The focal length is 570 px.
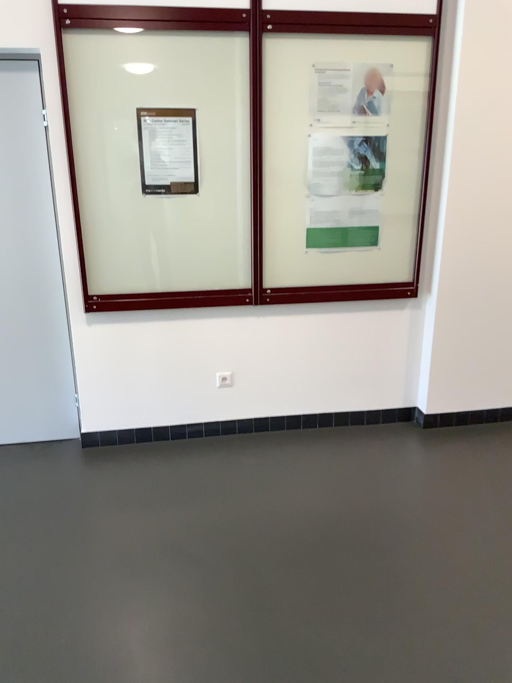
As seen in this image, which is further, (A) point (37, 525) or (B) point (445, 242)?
(B) point (445, 242)

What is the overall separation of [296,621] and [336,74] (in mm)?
2451

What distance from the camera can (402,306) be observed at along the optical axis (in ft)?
10.7

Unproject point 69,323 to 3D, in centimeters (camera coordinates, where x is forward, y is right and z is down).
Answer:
(295, -97, -6)

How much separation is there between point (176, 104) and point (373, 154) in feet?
3.39

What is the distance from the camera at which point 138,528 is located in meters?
2.50

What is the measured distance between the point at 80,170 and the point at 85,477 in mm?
1538

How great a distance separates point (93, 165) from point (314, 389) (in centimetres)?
171

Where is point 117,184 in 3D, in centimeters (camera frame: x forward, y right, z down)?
(280, -68, -74)

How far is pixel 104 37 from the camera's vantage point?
2.60m

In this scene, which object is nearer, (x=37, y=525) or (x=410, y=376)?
(x=37, y=525)

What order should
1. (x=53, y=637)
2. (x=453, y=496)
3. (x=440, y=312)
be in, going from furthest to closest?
1. (x=440, y=312)
2. (x=453, y=496)
3. (x=53, y=637)

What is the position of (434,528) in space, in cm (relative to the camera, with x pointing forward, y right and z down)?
(248, 79, 85)

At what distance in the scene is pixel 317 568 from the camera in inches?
88.1

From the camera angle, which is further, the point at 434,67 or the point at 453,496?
the point at 434,67

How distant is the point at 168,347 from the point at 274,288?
26.3 inches

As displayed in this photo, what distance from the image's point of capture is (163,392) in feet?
10.5

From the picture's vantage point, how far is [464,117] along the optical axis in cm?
288

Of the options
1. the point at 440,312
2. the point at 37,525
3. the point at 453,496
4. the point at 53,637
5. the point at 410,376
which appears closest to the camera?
the point at 53,637

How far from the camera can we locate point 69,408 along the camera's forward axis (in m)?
3.25

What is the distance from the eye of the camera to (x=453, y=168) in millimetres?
2971

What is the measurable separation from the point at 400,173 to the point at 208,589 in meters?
2.22

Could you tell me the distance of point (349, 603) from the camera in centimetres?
207
